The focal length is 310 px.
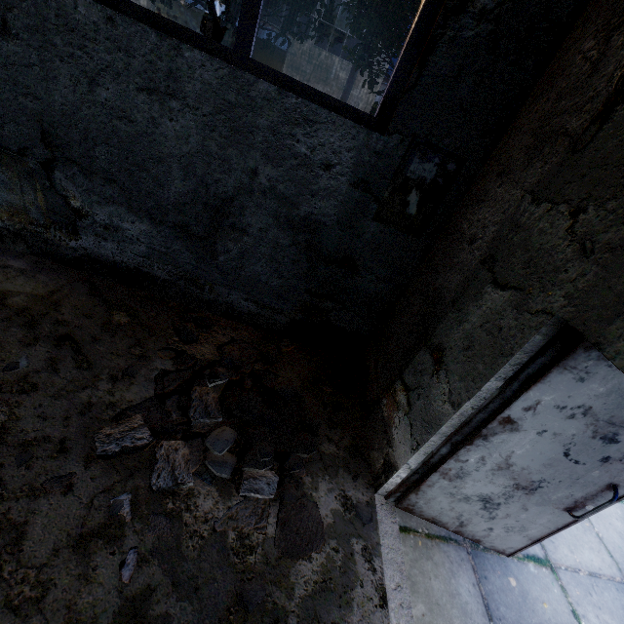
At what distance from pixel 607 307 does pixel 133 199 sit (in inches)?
155

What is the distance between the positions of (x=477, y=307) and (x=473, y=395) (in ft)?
2.24

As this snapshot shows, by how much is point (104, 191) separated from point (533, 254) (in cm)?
392

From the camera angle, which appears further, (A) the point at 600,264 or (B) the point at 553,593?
(B) the point at 553,593

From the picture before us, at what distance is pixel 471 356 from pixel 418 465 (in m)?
1.05

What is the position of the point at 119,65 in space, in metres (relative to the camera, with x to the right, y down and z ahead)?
(-1.65, -2.11, 2.67)

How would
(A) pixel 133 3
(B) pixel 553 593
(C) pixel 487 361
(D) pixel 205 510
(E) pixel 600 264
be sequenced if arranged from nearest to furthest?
(E) pixel 600 264 → (C) pixel 487 361 → (D) pixel 205 510 → (A) pixel 133 3 → (B) pixel 553 593

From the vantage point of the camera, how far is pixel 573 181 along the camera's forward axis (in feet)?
6.38

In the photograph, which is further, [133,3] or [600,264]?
[133,3]

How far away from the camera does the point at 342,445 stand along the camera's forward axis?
321cm

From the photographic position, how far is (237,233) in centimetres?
345

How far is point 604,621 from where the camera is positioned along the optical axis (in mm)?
2869

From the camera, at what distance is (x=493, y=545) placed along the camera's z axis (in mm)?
2867

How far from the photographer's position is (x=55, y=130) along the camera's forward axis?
296 centimetres

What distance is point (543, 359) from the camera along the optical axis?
6.25ft

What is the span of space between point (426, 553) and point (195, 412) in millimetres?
2398

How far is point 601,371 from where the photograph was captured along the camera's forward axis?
1837 millimetres

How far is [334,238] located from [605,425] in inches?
105

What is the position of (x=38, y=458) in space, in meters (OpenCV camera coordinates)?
(-1.92, 1.03, 2.19)

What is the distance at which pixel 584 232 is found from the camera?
176 centimetres

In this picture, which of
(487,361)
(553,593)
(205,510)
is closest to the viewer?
(487,361)

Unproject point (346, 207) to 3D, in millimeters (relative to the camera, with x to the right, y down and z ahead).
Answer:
(360, -1090, 3244)

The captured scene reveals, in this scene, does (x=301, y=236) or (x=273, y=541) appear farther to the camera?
(x=301, y=236)
